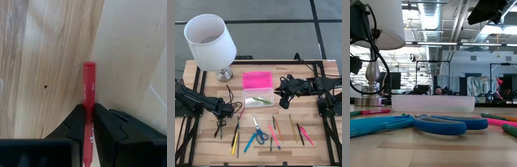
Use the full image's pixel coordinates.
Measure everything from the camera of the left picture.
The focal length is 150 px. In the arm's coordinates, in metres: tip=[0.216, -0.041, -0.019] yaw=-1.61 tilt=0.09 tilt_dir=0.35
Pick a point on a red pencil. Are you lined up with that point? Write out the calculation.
Red pencil: at (89, 83)
Going straight down, the gripper lands at: (90, 111)
Error right in the picture ≈ -0.002 m
Error up in the picture ≈ 0.024 m
Picture right, in the arm's axes = (cos(yaw), sin(yaw)) = (cos(-1.61), sin(-1.61)) = (-0.039, -0.999)
Picture up, in the arm's axes = (-sin(yaw), cos(yaw)) = (0.999, -0.039)
Move = error right × picture right + error up × picture up = -0.002 × (-0.039, -0.999) + 0.024 × (0.999, -0.039) = (0.024, 0.001) m
Target = tip + move = (0.216, -0.041) + (0.024, 0.001) = (0.240, -0.040) m
Length of the move = √(0.024² + 0.001²) = 0.024 m
Lined up (within 0.02 m)? 0.024 ≥ 0.02, so no
